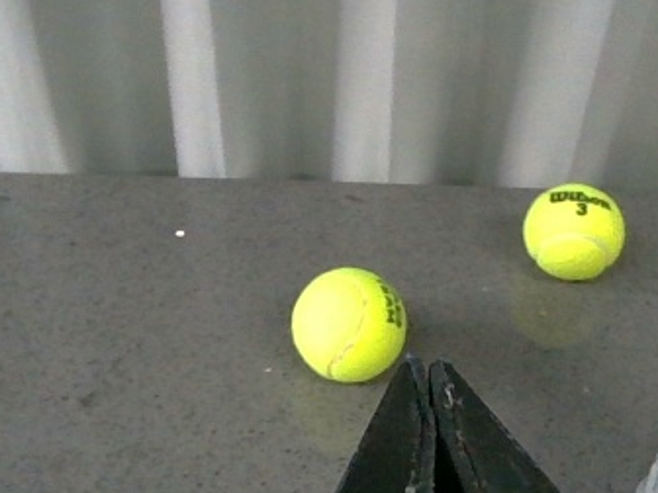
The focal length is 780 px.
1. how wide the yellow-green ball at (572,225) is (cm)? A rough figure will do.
About 7 centimetres.
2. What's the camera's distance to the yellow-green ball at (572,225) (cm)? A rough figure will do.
About 54 centimetres.
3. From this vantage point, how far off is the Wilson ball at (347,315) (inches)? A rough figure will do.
About 17 inches.
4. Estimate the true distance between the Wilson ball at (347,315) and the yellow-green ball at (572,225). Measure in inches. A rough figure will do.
About 7 inches.
